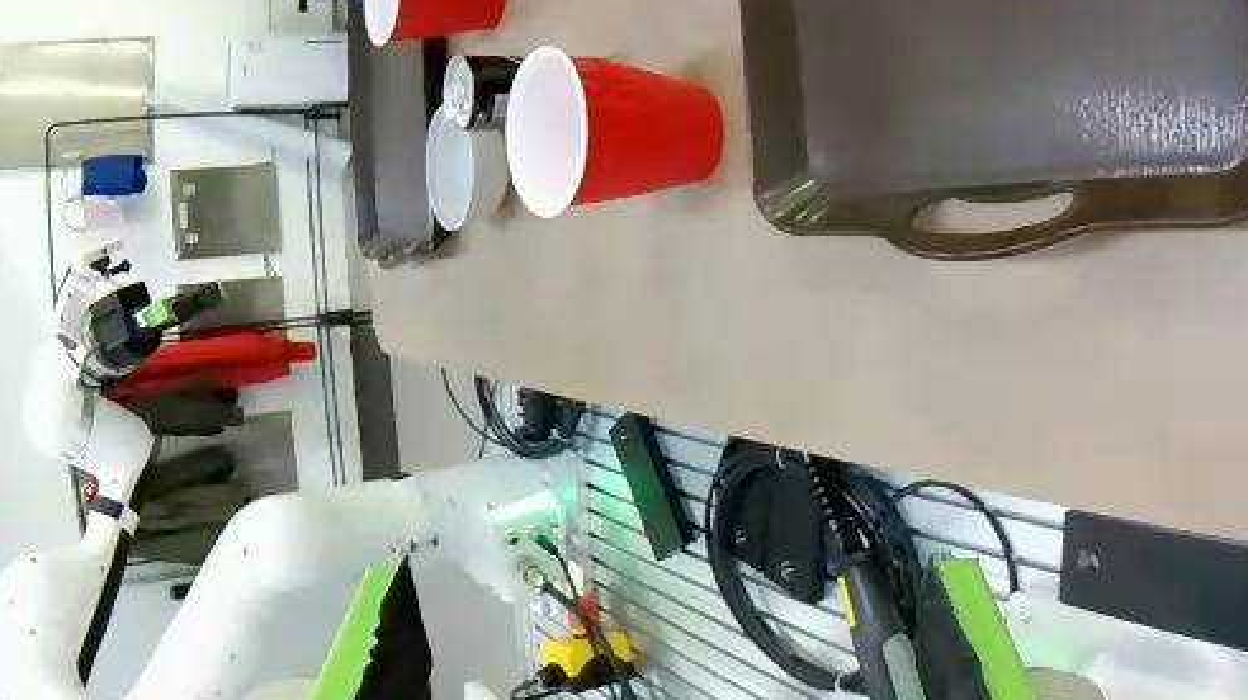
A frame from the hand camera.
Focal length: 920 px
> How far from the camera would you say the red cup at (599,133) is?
49.2 cm
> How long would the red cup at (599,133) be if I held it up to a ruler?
13.0 cm
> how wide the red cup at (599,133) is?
8.0 cm
